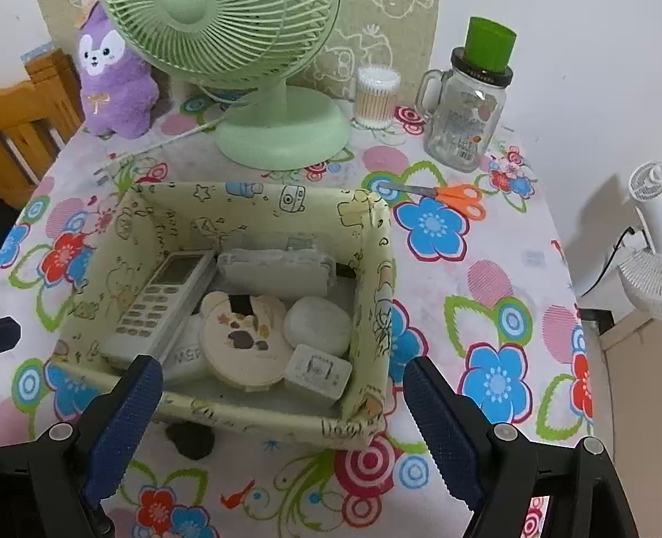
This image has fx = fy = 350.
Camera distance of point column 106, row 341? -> 20.0 cm
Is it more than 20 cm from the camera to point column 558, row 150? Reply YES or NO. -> YES
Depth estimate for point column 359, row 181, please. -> 37.6 cm
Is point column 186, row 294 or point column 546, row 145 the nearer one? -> point column 186, row 294
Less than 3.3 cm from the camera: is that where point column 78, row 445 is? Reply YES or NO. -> NO
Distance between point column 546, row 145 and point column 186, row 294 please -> 61.4 cm
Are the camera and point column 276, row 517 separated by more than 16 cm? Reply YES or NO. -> YES
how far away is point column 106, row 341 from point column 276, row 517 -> 17.7 cm
